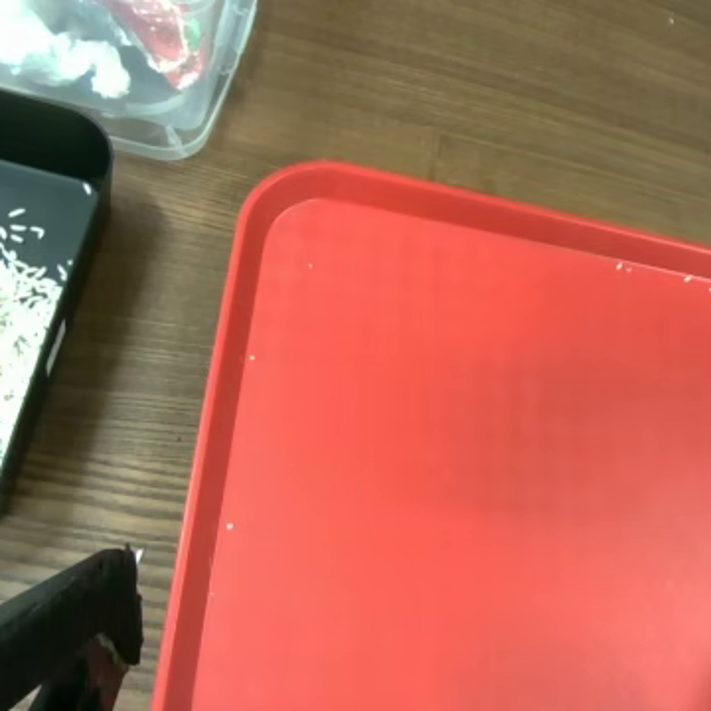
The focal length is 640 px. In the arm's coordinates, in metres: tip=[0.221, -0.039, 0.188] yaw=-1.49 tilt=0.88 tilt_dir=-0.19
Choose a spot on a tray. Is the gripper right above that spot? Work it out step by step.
Tray: pixel (552, 407)
Where the gripper would land: (307, 600)
Error right in the image ~ 0.118 m
Error up in the image ~ 0.097 m
Image right, in the arm's axes = (cos(yaw), sin(yaw)) = (cos(-1.49), sin(-1.49)) = (0.081, -0.997)
Image up, in the arm's axes = (-sin(yaw), cos(yaw)) = (0.997, 0.081)
Move = error right * image right + error up * image up = 0.118 * (0.081, -0.997) + 0.097 * (0.997, 0.081) = (0.106, -0.110) m
Goal = tip + move = (0.221, -0.039) + (0.106, -0.110) = (0.327, -0.149) m
Distance to move = sqrt(0.106**2 + (-0.110)**2) = 0.153 m
Lined up (within 0.02 m)? 0.153 >= 0.02, so no
